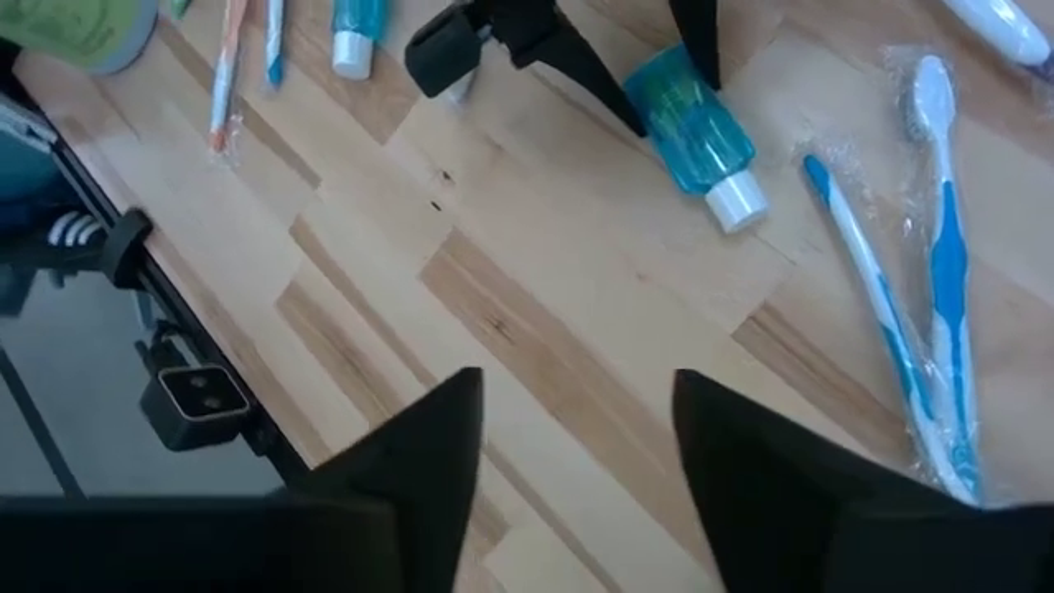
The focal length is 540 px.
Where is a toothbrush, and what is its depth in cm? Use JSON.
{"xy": [931, 89], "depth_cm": 21.5}
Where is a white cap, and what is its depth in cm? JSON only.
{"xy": [736, 203], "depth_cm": 23.9}
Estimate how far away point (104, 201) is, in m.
0.435
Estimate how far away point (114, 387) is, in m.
1.712
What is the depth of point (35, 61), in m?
0.484
